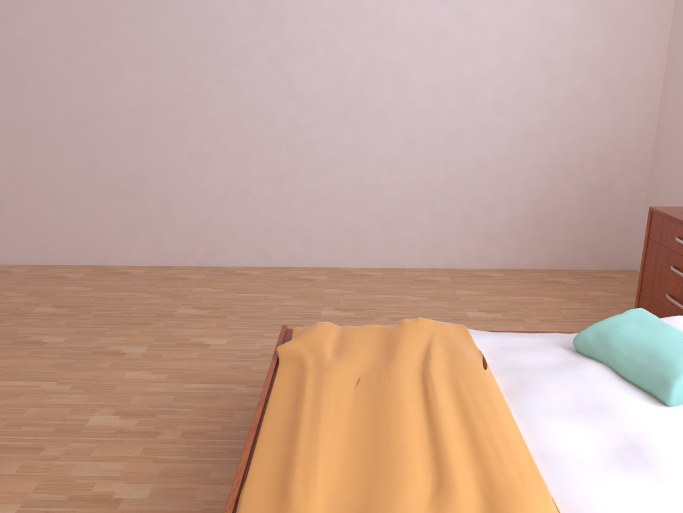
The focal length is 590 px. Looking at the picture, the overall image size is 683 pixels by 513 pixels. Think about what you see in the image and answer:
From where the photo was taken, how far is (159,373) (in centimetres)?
261

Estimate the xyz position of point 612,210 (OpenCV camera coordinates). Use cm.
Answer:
(182, -31, 397)

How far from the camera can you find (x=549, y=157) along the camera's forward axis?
3883 millimetres

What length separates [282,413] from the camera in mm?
1712

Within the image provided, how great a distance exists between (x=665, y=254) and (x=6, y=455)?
2.96m

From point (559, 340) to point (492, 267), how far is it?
1942 mm

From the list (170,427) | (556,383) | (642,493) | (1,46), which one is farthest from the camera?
(1,46)

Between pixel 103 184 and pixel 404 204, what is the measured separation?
6.71 feet

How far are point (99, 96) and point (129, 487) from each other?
2808mm

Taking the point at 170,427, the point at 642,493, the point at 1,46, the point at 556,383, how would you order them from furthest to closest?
the point at 1,46
the point at 170,427
the point at 556,383
the point at 642,493

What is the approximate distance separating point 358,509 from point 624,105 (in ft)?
11.2

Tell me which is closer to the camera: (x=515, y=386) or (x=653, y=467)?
(x=653, y=467)

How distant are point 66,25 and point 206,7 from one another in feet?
2.96

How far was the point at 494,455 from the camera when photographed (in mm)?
1458

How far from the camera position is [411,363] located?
1961 millimetres

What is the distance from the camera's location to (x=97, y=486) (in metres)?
1.87

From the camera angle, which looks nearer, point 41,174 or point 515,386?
point 515,386

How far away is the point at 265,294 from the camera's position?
11.8 feet

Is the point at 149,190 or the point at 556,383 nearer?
the point at 556,383

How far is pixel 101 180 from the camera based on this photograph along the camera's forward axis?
4005 mm

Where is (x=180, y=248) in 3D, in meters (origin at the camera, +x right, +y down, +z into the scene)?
(-1.12, -0.06, 4.12)

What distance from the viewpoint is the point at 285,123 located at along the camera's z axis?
3.87 meters

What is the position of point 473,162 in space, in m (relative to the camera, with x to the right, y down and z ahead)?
(0.87, -0.62, 3.90)
